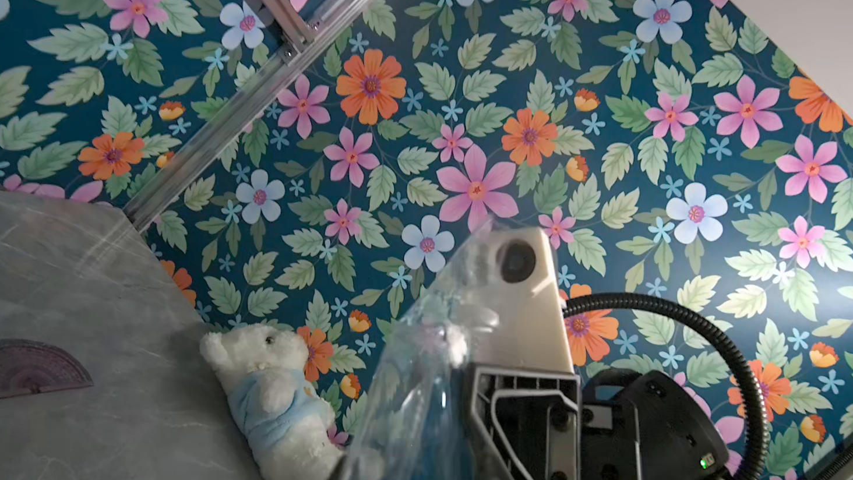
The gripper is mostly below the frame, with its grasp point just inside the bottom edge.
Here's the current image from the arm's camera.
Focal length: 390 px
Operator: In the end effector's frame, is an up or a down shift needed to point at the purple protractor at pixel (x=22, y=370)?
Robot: down
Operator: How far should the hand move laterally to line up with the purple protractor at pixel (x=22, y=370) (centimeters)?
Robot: left: 36.3 centimeters
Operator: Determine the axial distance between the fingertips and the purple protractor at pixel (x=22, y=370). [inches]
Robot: 8.1 inches
